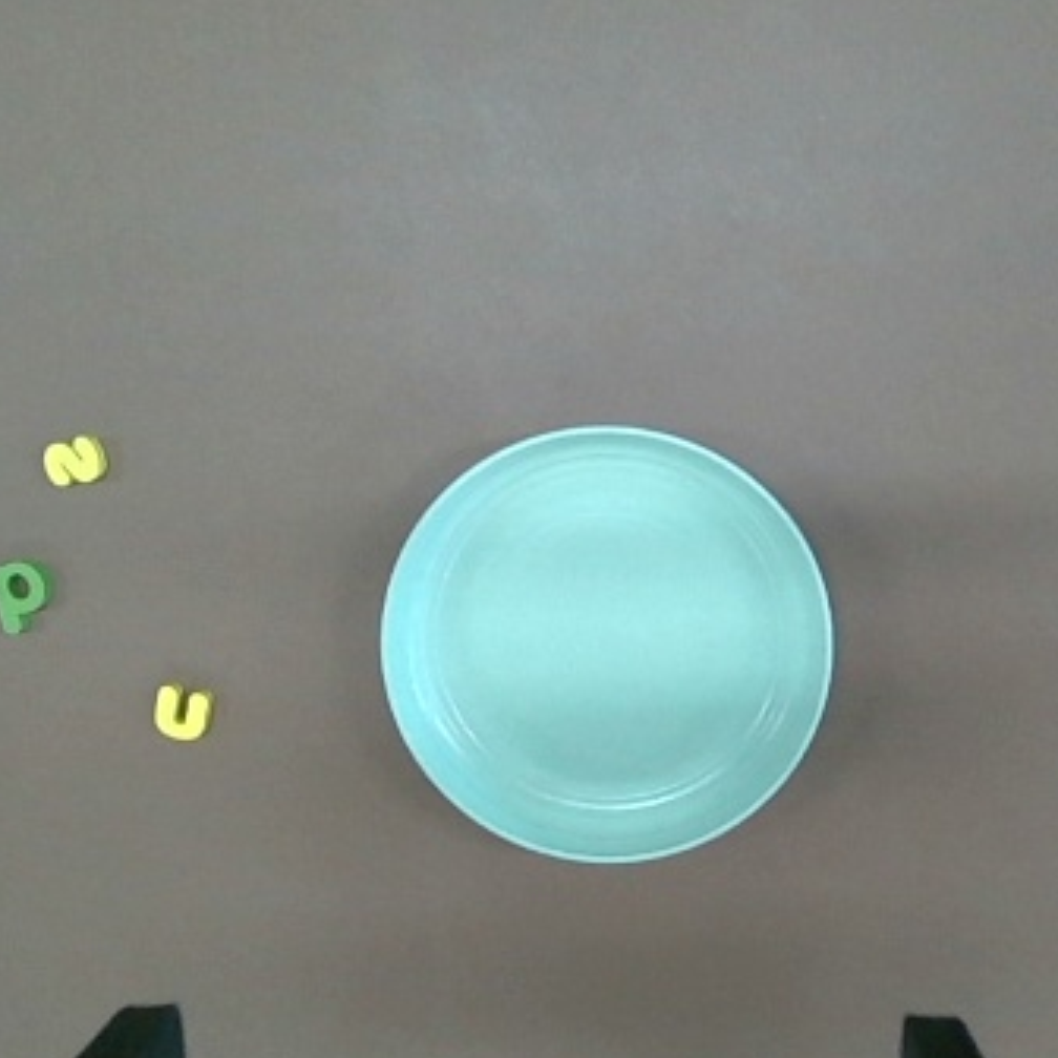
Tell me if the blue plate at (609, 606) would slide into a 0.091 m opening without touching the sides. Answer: No.
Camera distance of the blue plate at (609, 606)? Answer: 54.9 cm.
